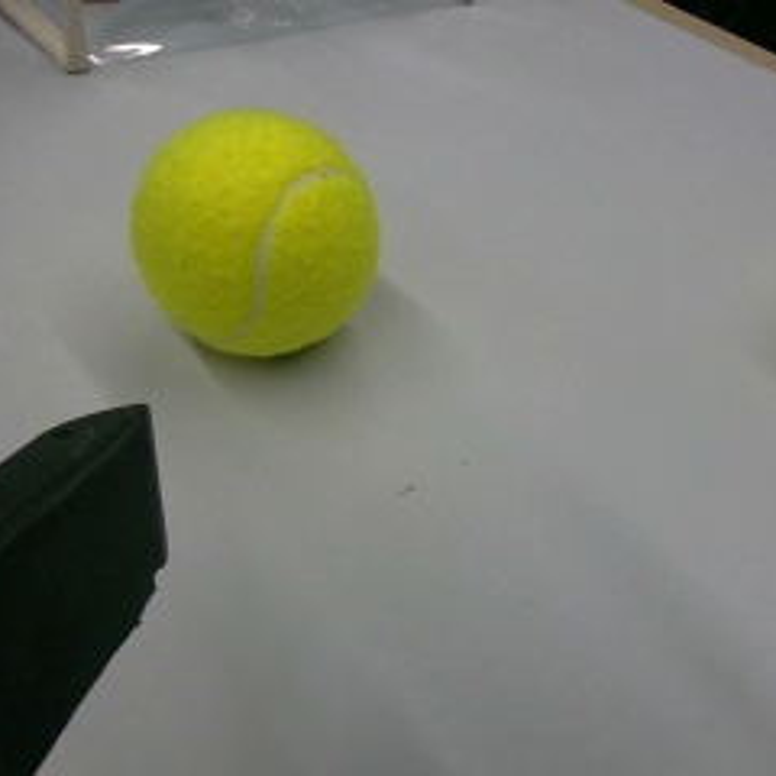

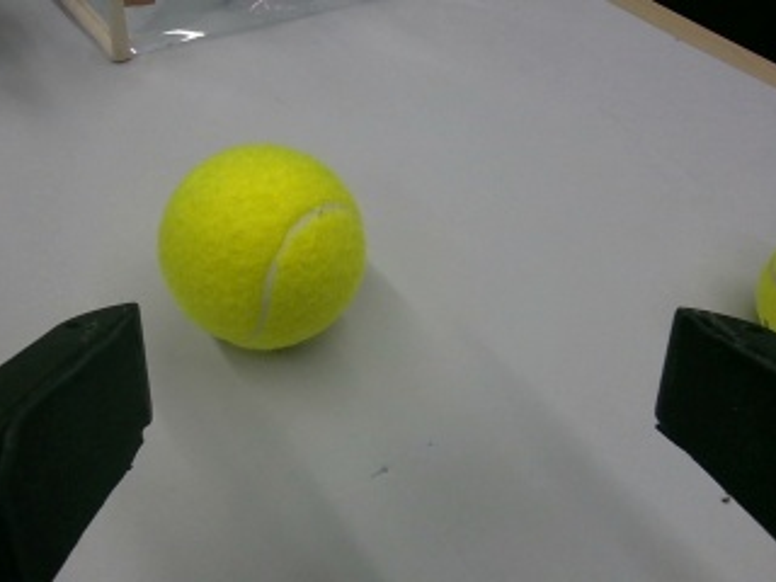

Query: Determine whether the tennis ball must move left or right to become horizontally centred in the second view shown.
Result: Right
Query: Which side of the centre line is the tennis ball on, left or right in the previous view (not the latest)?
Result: Left
